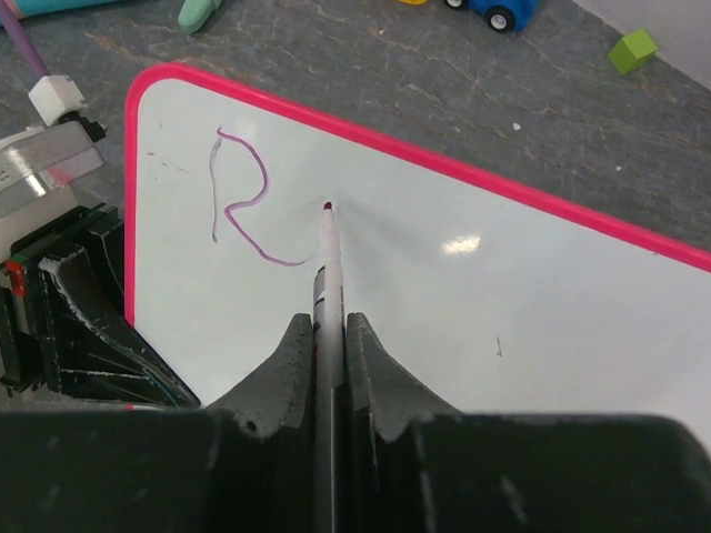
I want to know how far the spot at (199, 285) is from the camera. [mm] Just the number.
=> 238
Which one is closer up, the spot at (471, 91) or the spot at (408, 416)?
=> spot at (408, 416)
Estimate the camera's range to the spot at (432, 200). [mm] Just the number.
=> 187
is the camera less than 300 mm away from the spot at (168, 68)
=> Yes.
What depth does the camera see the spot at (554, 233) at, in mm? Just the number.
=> 182
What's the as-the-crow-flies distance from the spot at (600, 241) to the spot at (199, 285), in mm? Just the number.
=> 179
